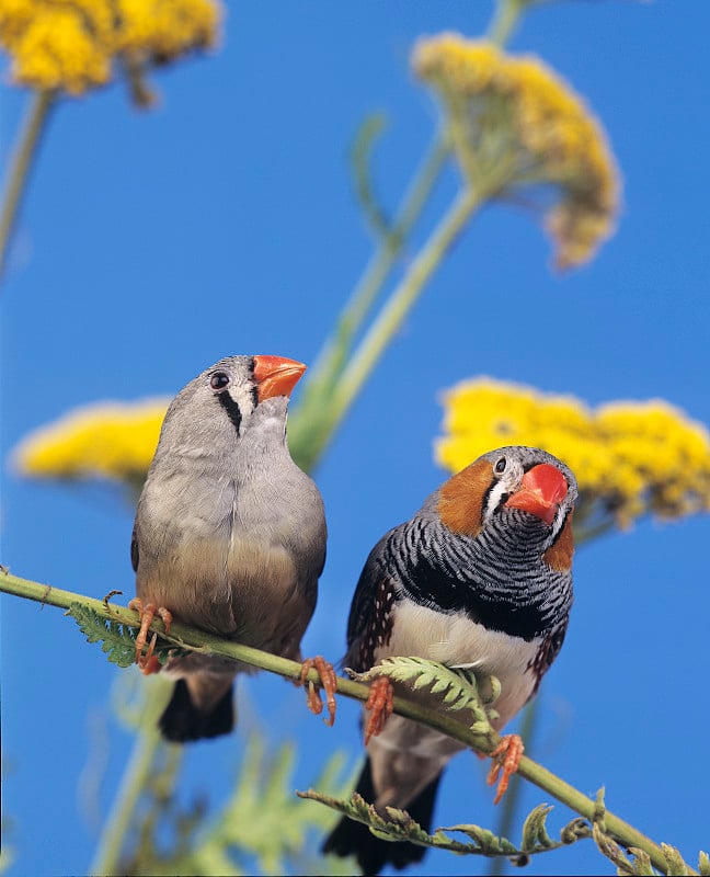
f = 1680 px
The actual length of the fern-like green leaf at 441,838 is close to 60 millimeters.
Edge to edge, the grey bird at 228,536 spans 44 millimeters.
The depth of the fern-like green leaf at 441,838 is 341 millimeters.
